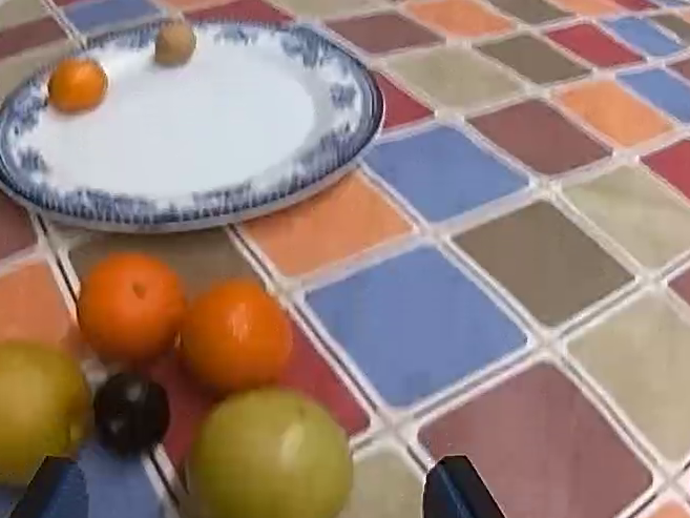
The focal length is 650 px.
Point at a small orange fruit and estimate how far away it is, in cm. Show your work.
Position in the image: (236, 334)
Opposite edges: (180, 345), (290, 325)
Apparent span = sqrt((290 - 180)**2 + (345 - 325)**2) = 112 px
Actual span ~ 3.7 cm
Distance from the camera = focal length * actual span / apparent span = 650 * 3.7 / 112 = 21.5 cm
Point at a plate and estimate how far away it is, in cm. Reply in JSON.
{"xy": [225, 136], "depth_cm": 33.5}
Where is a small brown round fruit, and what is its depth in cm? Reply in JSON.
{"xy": [172, 45], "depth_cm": 38.2}
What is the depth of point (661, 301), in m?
0.250
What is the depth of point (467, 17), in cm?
45.0
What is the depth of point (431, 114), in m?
0.351
